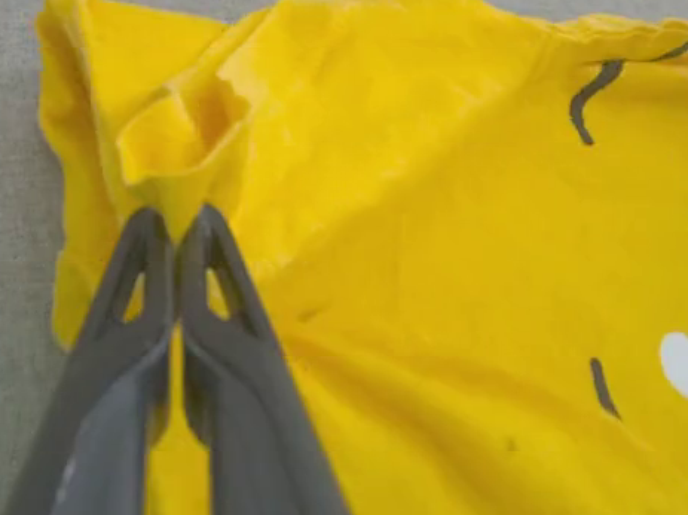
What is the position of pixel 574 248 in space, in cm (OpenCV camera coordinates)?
(6.1, -0.4, 22.4)

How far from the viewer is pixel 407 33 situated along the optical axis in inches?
7.66

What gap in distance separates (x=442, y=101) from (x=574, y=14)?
0.446ft

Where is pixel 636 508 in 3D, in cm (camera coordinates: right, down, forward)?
(5.5, 4.8, 16.6)

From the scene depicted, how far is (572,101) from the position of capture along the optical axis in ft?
0.828

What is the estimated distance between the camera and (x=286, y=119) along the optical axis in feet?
0.530

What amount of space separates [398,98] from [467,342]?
0.200ft

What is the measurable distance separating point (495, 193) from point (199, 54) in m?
0.098

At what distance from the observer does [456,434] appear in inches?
6.10

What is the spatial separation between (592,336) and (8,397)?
147 millimetres

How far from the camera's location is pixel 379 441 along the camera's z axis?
0.493ft

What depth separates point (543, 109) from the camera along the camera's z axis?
24.6 cm

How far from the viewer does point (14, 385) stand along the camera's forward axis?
5.70 inches

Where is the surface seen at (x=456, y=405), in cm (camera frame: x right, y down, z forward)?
(2.1, 2.8, 15.6)

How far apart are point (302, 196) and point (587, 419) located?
0.077m

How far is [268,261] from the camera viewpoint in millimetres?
145

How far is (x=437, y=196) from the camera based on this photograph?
207mm
